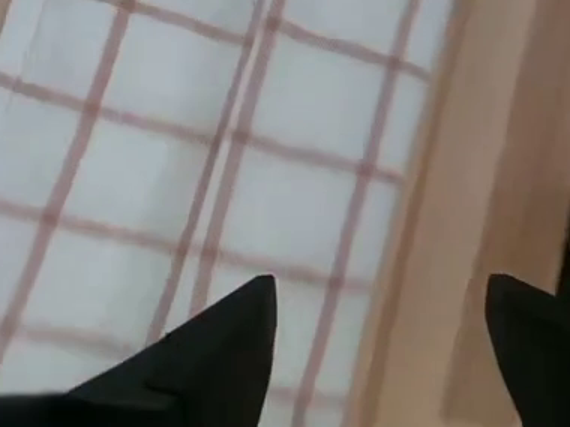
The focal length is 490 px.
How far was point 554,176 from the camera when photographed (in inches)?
10.83

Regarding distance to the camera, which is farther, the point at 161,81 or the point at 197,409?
the point at 161,81

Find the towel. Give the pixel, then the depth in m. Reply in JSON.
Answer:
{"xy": [159, 168], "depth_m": 0.264}

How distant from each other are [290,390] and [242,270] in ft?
0.233

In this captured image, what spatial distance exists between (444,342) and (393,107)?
138mm

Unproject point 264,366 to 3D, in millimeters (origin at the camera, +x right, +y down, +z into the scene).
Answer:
(-4, 29, 94)

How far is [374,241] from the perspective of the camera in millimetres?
270

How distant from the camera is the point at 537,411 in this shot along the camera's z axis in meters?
0.080

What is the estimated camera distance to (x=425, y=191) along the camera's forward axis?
10.70 inches

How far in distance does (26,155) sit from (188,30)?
10.4cm

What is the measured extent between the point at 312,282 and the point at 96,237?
11.5 centimetres

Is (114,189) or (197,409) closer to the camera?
(197,409)

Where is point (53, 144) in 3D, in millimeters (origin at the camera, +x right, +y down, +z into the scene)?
(-117, -35, 262)

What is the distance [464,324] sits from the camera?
0.271 meters

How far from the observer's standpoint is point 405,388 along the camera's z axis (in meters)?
0.269

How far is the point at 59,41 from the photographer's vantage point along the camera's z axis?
263 millimetres

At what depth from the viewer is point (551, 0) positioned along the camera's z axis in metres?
0.278
